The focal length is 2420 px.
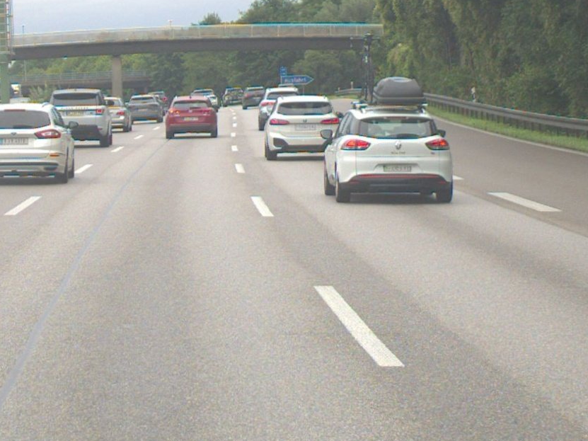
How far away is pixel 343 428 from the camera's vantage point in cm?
1148

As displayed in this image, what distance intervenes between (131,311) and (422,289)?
3015mm

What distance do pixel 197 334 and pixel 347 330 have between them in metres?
1.06

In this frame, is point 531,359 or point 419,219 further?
point 419,219

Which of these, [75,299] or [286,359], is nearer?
[286,359]

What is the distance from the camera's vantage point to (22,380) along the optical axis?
13328 mm

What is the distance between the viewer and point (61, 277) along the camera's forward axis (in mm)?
20693

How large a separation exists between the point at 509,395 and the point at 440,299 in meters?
5.96

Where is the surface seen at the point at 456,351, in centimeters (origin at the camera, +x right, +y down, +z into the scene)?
(100, 80, 1510)

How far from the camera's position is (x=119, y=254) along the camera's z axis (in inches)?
926

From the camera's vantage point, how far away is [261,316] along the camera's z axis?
56.7 ft

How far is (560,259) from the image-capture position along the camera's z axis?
76.7 ft

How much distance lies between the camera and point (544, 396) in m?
12.8

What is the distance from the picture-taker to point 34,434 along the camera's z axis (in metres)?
11.2

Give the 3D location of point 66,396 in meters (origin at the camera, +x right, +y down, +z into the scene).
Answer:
(-1.18, 0.91, 12.57)

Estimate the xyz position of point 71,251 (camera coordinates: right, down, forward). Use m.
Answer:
(-2.20, 0.31, 23.96)

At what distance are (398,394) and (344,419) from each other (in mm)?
970

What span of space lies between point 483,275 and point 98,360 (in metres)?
7.65

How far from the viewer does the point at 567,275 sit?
2134cm

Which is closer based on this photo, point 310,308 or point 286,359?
point 286,359

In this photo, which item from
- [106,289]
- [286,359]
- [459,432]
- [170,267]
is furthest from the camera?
[170,267]

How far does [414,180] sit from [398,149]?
52 cm

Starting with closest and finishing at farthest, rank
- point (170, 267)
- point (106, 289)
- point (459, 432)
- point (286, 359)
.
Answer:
1. point (459, 432)
2. point (286, 359)
3. point (106, 289)
4. point (170, 267)
